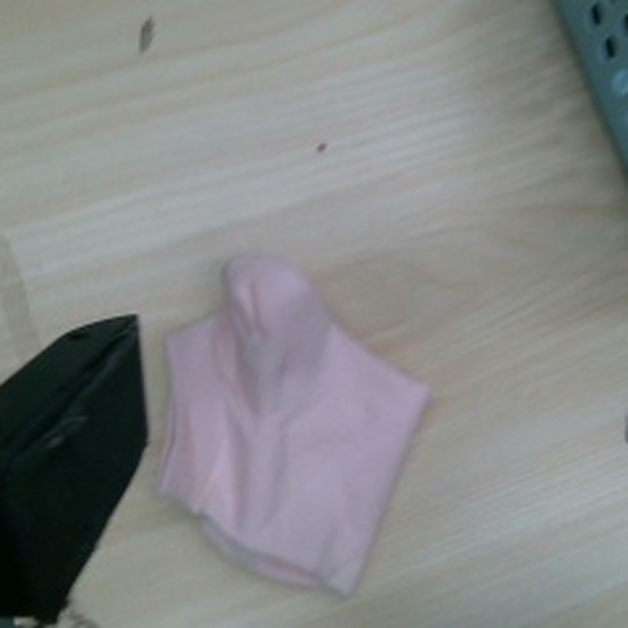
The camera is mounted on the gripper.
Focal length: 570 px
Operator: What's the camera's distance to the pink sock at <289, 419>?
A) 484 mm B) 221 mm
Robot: B)
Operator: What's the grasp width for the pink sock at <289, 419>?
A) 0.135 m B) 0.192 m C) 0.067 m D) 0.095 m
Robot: D)
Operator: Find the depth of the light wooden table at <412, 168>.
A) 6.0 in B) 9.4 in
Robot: B)
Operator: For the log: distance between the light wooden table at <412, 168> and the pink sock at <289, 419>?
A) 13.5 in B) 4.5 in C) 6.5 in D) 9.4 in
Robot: B)
